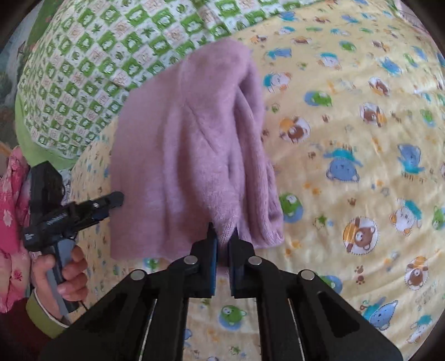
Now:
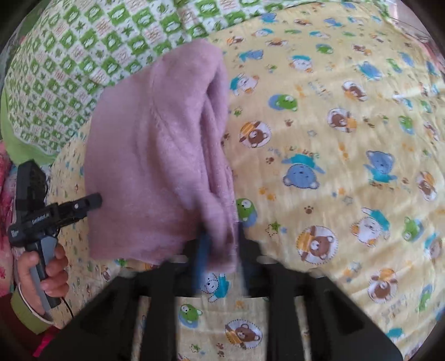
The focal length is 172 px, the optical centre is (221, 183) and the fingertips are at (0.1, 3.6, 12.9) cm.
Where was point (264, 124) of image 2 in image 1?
[302, 119]
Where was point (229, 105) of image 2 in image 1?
[265, 101]
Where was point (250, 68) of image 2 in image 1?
[281, 65]
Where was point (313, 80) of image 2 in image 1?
[343, 76]
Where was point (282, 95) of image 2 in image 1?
[316, 92]
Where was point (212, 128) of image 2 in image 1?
[250, 123]
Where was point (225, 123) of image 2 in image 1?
[263, 118]
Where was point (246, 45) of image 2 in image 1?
[272, 43]
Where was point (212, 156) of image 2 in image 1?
[252, 151]
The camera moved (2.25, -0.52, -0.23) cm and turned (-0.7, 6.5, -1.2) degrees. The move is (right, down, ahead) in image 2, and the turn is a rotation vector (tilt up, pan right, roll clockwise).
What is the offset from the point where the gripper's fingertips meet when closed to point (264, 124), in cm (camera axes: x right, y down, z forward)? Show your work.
Match in image 1: (302, 119)
Lens distortion: too large to triangulate
Depth by eye ≈ 16.0 cm
Right of the camera ≈ 4.2 cm
Down from the camera ≈ -5.8 cm
From the fingertips = (right, down, depth) − fingertips = (4.2, -5.8, 16.0) − (0.1, 3.6, 12.9) = (4.1, -9.4, 3.1) cm
Between the fingers? no
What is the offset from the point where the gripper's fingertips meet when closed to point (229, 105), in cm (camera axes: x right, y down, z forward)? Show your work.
Match in image 1: (265, 101)
Lens distortion: too large to triangulate
Depth by eye ≈ 18.1 cm
Right of the camera ≈ 0.9 cm
Down from the camera ≈ -8.8 cm
From the fingertips = (right, down, depth) − fingertips = (0.9, -8.8, 18.1) − (0.1, 3.6, 12.9) = (0.8, -12.4, 5.2) cm
Between the fingers? no
